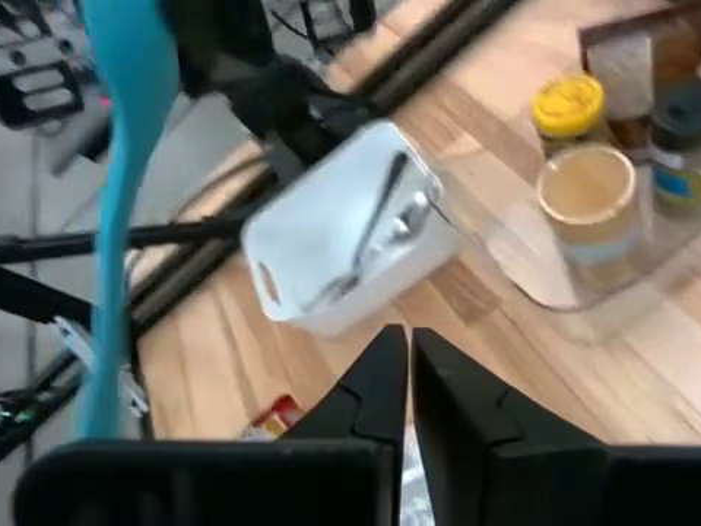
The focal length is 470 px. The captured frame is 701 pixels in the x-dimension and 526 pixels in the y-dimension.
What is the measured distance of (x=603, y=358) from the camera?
13.80 inches

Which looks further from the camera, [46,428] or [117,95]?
[46,428]

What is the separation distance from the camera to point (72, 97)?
0.222 metres

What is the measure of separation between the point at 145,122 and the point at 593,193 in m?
0.266

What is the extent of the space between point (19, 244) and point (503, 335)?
19.56 inches

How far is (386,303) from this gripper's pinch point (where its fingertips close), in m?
0.362

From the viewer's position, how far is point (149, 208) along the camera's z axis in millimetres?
2502

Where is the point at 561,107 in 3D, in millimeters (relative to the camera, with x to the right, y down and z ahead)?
(151, -111, 331)

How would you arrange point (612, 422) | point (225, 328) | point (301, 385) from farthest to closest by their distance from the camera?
point (225, 328), point (301, 385), point (612, 422)

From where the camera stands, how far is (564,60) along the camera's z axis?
19.34 inches

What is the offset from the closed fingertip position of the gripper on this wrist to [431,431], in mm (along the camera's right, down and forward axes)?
(1, 11, -25)

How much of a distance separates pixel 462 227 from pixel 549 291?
11.1 cm

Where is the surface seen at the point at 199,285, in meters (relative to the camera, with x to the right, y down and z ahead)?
(-0.200, 0.030, 0.635)

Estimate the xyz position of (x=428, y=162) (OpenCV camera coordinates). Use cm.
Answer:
(8.8, -11.2, 52.7)

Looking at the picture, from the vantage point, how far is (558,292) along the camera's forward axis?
1.277 ft

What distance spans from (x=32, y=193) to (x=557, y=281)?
11.928 feet

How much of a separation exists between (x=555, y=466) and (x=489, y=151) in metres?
0.485

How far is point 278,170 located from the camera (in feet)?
2.002

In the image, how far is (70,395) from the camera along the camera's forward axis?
662 mm

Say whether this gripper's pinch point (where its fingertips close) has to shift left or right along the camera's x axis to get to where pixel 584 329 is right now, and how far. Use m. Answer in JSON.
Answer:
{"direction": "right", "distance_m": 0.171}

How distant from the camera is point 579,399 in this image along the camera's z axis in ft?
1.139

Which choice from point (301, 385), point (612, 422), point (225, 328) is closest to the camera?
point (612, 422)

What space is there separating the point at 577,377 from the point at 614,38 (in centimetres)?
25.0

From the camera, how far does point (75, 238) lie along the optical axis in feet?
1.724

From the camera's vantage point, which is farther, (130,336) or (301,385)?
(130,336)

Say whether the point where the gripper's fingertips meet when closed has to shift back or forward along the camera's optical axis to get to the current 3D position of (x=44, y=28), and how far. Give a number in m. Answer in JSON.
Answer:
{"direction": "forward", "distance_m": 0.100}
